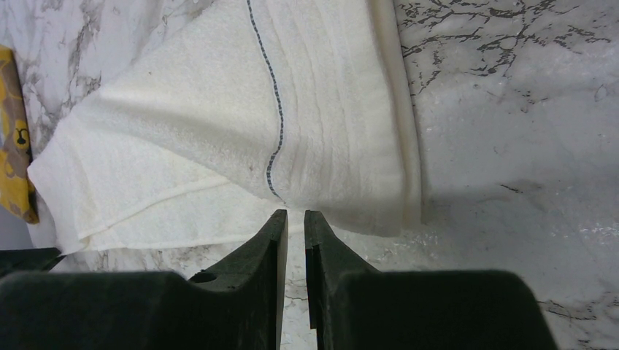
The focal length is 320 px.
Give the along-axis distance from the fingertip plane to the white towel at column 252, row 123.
around 6.9 centimetres
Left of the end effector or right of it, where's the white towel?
left
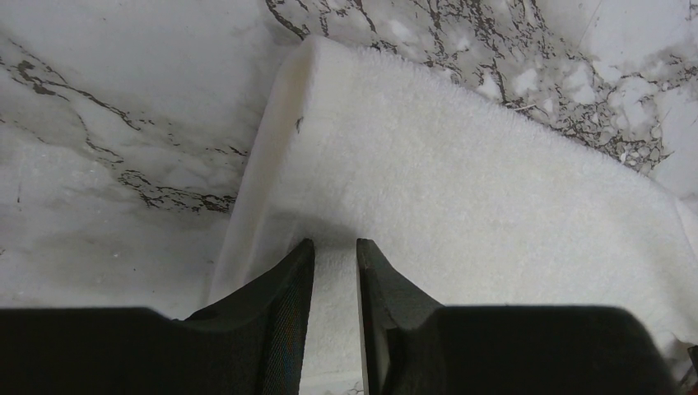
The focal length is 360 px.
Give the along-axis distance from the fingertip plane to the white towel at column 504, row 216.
around 3.5 centimetres
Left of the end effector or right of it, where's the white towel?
right
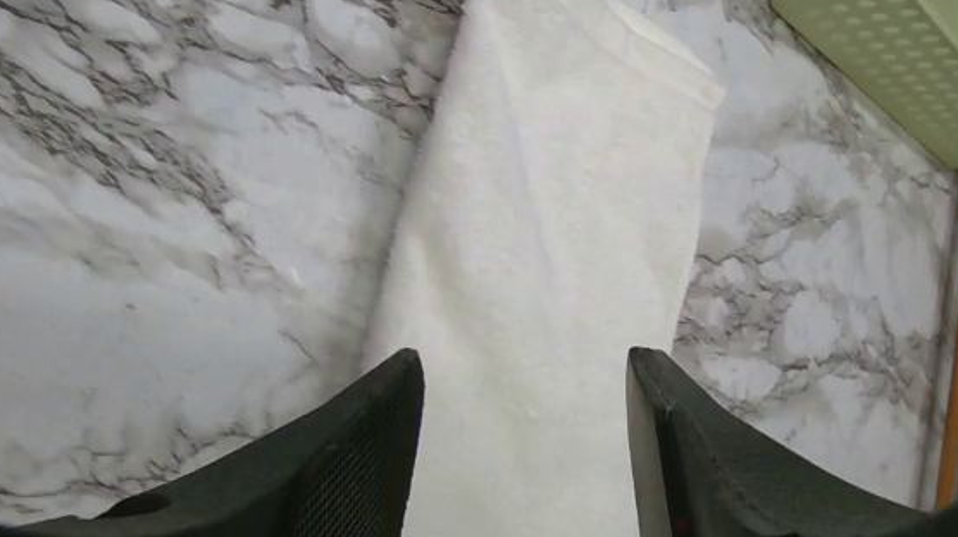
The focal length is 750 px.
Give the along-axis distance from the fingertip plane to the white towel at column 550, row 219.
around 14.4 centimetres
